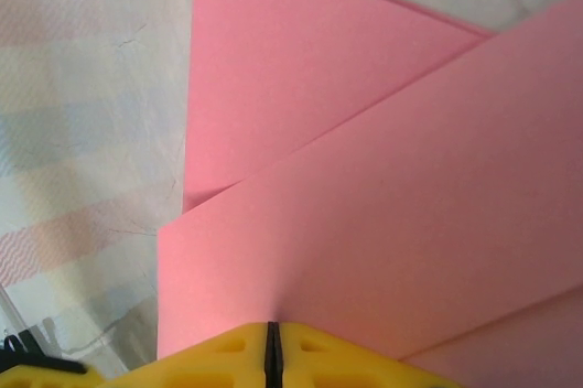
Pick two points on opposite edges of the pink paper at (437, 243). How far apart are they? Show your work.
Real span ≈ 3.3 cm
Edges: (365, 112), (481, 324)
Apparent span = √((481 − 365)² + (324 − 112)²) = 242 px
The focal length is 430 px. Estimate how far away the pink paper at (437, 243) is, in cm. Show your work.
Distance = focal length × real span / apparent span = 430 × 3.3 / 242 = 5.9 cm
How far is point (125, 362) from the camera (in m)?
0.204
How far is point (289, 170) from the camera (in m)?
0.075
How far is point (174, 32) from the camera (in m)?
0.090
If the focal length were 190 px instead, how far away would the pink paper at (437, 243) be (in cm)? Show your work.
Distance = focal length × real span / apparent span = 190 × 3.3 / 242 = 2.6 cm
